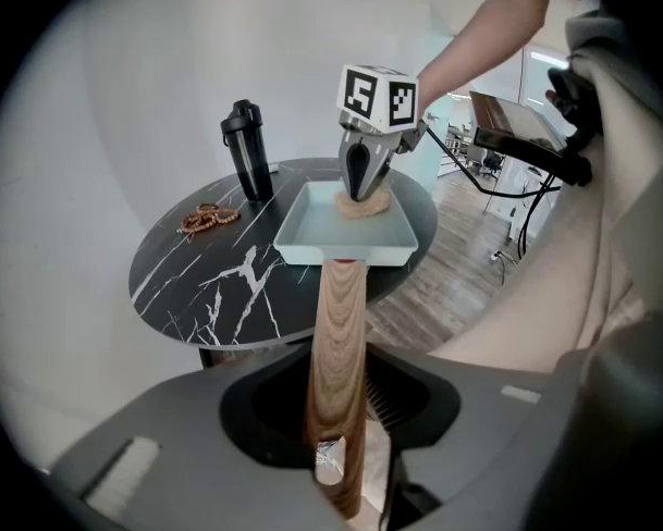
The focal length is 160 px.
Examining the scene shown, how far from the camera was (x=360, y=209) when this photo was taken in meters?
0.265

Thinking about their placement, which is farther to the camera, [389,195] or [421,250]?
[389,195]

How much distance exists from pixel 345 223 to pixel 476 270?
139.4 cm

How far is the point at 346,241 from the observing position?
22.5 cm

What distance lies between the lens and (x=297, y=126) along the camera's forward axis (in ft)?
2.469

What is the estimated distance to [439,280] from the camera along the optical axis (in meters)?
1.029

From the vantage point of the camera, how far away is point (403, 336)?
79.6cm

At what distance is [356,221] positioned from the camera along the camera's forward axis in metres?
0.258

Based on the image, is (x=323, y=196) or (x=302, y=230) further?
(x=323, y=196)

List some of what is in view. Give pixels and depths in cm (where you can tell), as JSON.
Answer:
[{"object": "tall black bottle", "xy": [245, 148], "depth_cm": 27.0}, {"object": "pan", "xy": [339, 243]}]

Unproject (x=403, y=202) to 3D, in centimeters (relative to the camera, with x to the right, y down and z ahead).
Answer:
(14.7, -12.8, 30.7)

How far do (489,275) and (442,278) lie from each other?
0.475m

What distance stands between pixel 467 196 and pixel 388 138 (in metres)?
2.923

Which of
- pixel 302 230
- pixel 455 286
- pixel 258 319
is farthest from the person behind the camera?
pixel 455 286

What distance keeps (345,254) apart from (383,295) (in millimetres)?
61

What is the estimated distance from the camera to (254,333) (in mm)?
143

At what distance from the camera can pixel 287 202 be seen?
0.330 m

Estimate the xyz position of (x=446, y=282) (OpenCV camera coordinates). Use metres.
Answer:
(0.812, 0.121, 1.011)
